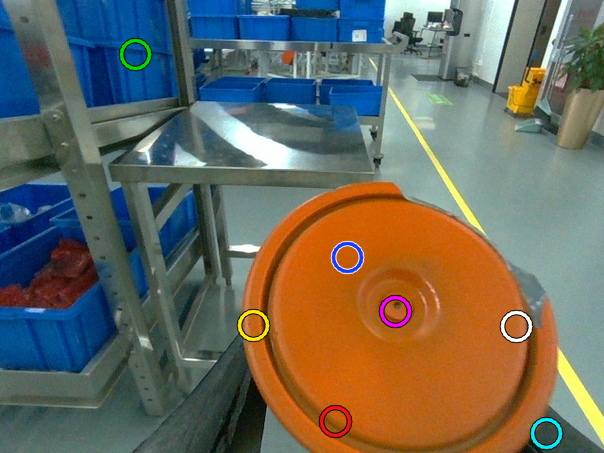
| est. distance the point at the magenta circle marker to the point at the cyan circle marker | 32 mm |
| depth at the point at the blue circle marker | 67 mm |
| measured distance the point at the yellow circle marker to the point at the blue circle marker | 20 mm |
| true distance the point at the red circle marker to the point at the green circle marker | 1196 mm |
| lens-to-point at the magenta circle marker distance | 66 mm |
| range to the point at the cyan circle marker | 63 mm |
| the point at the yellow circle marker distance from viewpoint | 66 mm |
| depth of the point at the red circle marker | 62 mm |
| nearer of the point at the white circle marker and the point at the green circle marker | the point at the white circle marker |
